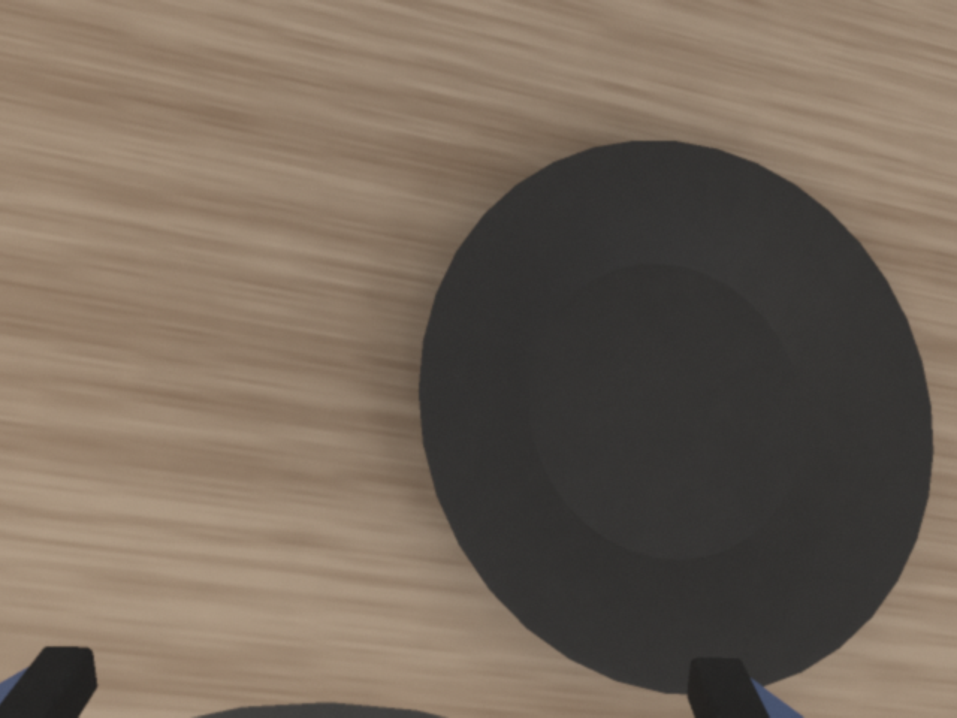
Question: Q: in the gripper's own frame, how should the end effector translate to align with the surface at [259, 208] in cm? Use a full sentence.
Answer: In the wrist camera view, aligning the jaws with the surface at [259, 208] takes a move of 4.9 cm left and 5.7 cm up.

Question: For the tool to point directly at the surface at [257, 154], does it move up or down in the camera picture? Use a full sentence.
Answer: In the camera picture, the jaws need to travel toward the surface at [257, 154] by going up.

Question: In this picture, the surface at [257, 154] is left of the gripper or right? Use a full sentence.
Answer: To grasp the surface at [257, 154], the jaws have to slide left.

Question: Tell me whether the jaws would still fall short of the plate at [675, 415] once pushed 20 cm along their axis. Answer yes or no.
Answer: No

Question: sideways move needed to align with the plate in cm? Use a full sentence.
Answer: Relative to the jaws, the side-to-side position of the plate is 7.7 cm right.

